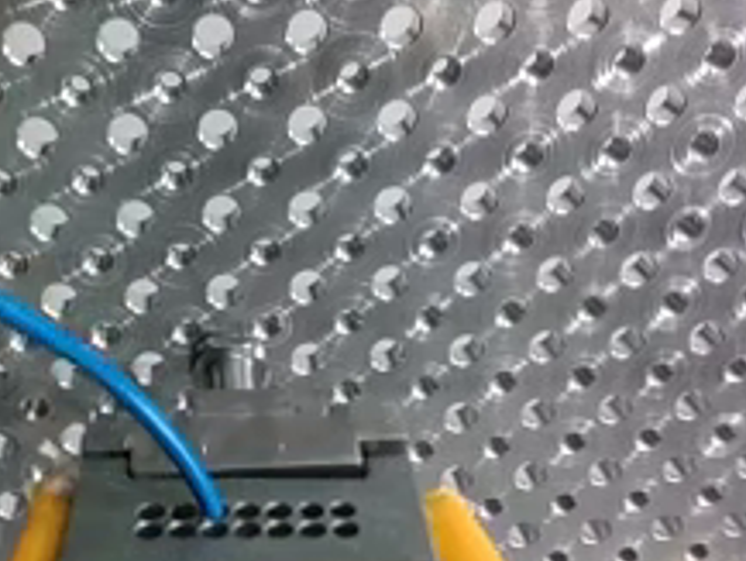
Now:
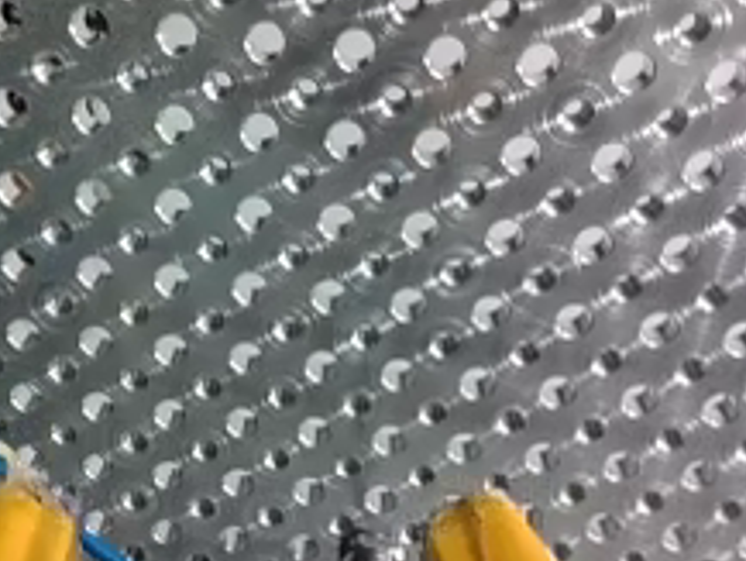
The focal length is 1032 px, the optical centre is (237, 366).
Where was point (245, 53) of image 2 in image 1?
out of view
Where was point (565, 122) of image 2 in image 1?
out of view
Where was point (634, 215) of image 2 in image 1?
out of view
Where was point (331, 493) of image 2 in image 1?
[169, 292]
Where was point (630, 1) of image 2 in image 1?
out of view
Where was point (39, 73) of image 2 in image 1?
out of view
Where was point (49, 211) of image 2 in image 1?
out of view
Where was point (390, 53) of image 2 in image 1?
out of view
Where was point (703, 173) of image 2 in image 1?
out of view
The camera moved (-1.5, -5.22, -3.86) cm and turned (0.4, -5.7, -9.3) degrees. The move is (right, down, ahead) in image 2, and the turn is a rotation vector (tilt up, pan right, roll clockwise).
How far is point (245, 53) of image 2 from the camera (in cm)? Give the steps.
Same point in image 1: out of view, so can't triangulate
Estimated depth ≈ 23.4 cm
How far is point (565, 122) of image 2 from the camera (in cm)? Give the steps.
Same point in image 1: out of view, so can't triangulate
Estimated depth ≈ 23.4 cm
